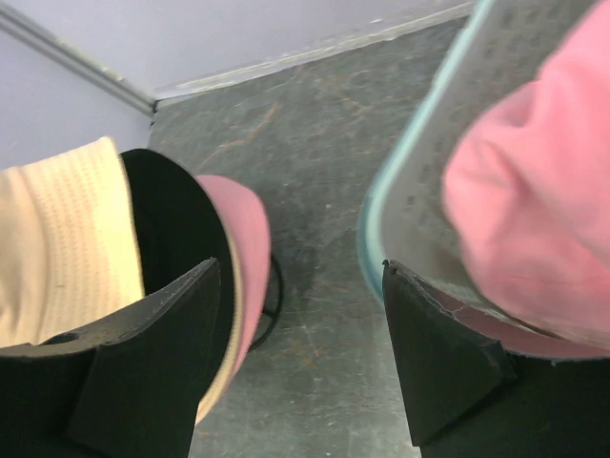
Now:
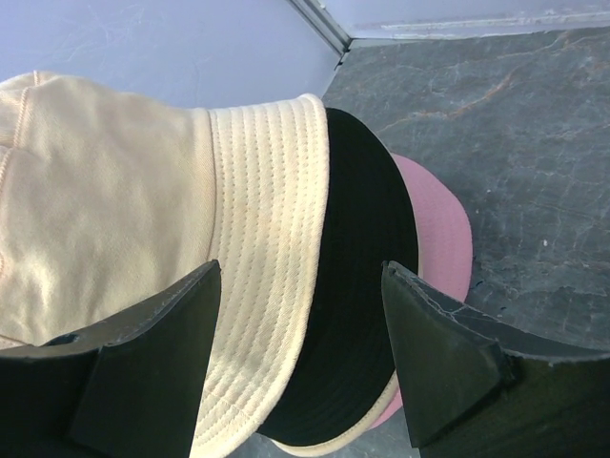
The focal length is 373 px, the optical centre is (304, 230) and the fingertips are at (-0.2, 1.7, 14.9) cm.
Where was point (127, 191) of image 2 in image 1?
out of view
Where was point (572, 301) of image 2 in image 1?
[353, 236]
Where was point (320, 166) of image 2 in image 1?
[121, 182]
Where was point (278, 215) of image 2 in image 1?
[99, 222]
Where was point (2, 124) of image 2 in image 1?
out of view
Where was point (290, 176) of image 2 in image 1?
[99, 193]
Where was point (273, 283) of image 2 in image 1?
[109, 271]
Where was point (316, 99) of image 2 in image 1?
[111, 139]
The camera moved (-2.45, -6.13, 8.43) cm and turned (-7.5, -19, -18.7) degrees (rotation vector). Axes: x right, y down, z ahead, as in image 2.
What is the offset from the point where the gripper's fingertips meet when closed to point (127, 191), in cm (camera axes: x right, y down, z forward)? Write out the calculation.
Same point in image 1: out of view, so can't triangulate
Estimated depth ≈ 17.0 cm
Right of the camera = (x - centre x) * depth / focal length = (127 - 304) * 17.0 / 373 = -8.1 cm
Down from the camera = (y - centre y) * depth / focal length = (191 - 230) * 17.0 / 373 = -1.8 cm
From the fingertips = (right, down, depth) - fingertips = (-8.1, -1.8, 17.0) - (-0.2, 1.7, 14.9) = (-7.9, -3.5, 2.1) cm
Would closing now pinch that exact spot? no
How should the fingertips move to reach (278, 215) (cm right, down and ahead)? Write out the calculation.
Same point in image 1: (99, 222)
Lens distortion: small
With the camera's turn undone = (99, 222) rotated by (7.5, 19, 18.7) degrees = (255, 136)
Parallax in y = 136 - 215 = -79 px
Pixels from centre = 136 - 230 = -94 px
Depth = (focal length * move down - pixels from centre * move ahead) / parallax = (373 * (-6.13) - (-94) * 8.43) / (-79) = (-2286.49 - (-792.42)) / (-79) = -1494.07 / (-79) = 18.9 cm
Right of the camera = (x - centre x) * depth / focal length = (278 - 304) * 18.9 / 373 = -1.3 cm
Down from the camera = (y - centre y) * depth / focal length = (215 - 230) * 18.9 / 373 = -0.8 cm
From the fingertips = (right, down, depth) - fingertips = (-1.3, -0.8, 18.9) - (-0.2, 1.7, 14.9) = (-1.1, -2.5, 4.0) cm
Would closing now pinch that exact spot? no
